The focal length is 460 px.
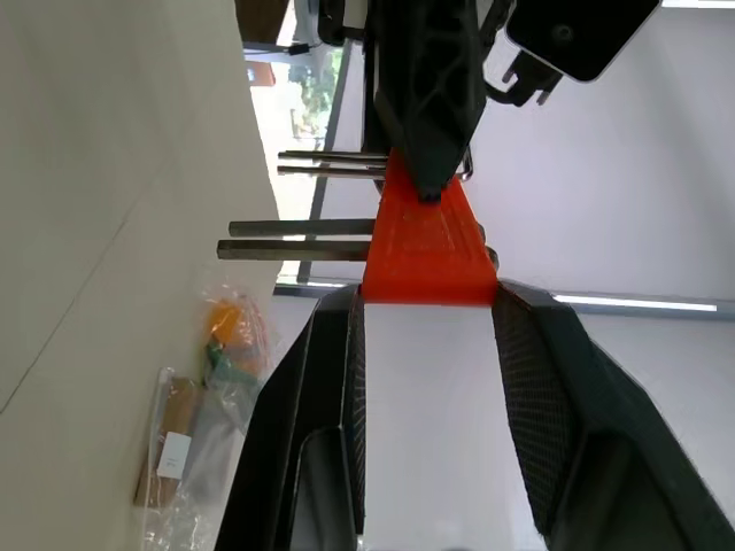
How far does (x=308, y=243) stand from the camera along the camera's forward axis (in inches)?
4.44

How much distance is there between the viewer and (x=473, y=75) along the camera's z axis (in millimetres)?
99

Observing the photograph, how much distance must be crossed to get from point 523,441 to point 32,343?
30.0cm

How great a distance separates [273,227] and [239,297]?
480mm

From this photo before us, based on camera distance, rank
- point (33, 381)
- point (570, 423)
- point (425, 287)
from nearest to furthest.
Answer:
point (570, 423) < point (425, 287) < point (33, 381)

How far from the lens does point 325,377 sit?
0.215 feet

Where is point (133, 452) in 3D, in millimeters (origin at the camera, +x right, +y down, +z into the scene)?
(-185, 144, 364)

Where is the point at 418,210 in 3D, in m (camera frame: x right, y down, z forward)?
(0.013, -0.015, 0.107)

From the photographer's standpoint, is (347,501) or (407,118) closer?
(347,501)

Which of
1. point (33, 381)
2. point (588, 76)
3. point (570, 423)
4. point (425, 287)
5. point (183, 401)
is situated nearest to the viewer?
point (570, 423)

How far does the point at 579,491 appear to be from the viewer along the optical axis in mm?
61

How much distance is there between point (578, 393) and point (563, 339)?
0.034 ft

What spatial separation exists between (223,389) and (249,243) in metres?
0.395

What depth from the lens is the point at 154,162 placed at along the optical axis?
411 mm

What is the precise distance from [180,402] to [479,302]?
1.282ft

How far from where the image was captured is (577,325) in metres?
0.071

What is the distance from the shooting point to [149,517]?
0.380 metres

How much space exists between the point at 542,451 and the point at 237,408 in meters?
0.452

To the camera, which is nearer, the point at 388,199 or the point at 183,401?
the point at 388,199

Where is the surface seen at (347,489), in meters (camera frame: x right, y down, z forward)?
(-0.002, 0.030, 0.063)

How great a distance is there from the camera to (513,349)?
8.4cm

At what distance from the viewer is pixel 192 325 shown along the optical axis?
459 millimetres
